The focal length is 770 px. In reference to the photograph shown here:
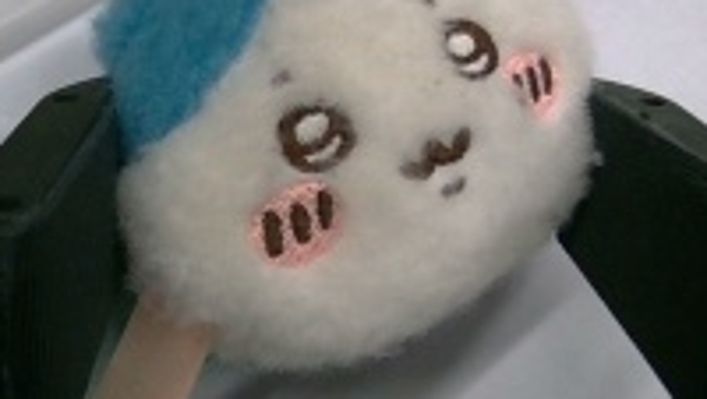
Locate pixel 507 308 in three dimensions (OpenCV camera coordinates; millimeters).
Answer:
(22, 16, 117)

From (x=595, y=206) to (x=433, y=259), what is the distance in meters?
0.024

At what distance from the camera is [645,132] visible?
0.086 metres

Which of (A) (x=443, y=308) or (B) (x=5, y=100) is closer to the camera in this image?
(A) (x=443, y=308)

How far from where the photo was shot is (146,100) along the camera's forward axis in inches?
3.34

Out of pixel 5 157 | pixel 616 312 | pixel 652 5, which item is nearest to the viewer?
pixel 5 157

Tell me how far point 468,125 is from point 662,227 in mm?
24

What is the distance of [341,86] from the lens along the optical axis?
8.1 centimetres

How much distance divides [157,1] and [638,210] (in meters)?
0.060

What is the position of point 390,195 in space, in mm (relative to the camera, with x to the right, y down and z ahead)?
(4, -1, 84)

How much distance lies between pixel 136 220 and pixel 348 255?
2.4 cm

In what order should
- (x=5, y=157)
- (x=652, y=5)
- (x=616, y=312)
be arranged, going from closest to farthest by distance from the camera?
1. (x=5, y=157)
2. (x=616, y=312)
3. (x=652, y=5)

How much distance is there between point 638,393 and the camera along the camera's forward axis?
0.117 m

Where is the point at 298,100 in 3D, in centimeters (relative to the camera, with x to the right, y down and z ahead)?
(-0.6, -1.1, 8.1)

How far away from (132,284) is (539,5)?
0.058 meters

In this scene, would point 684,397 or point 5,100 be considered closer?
point 684,397

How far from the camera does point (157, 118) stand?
8.4 cm

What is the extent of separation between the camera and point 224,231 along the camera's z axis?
0.271 feet

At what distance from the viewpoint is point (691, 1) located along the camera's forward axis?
0.443 ft

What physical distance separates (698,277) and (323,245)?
3.9 cm

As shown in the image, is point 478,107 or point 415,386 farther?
point 415,386

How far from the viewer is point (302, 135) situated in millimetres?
82

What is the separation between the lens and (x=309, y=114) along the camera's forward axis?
0.082 metres
